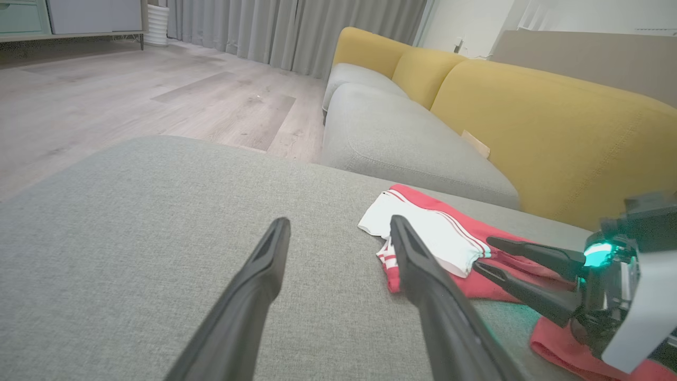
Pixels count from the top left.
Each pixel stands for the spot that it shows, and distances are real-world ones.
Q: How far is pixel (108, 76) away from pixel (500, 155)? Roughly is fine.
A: 2203mm
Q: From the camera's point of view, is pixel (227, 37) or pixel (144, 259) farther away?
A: pixel (227, 37)
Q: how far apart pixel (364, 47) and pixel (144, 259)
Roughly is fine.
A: 2907mm
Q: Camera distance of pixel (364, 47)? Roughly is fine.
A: 2586mm
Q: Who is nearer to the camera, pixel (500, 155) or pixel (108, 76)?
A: pixel (500, 155)
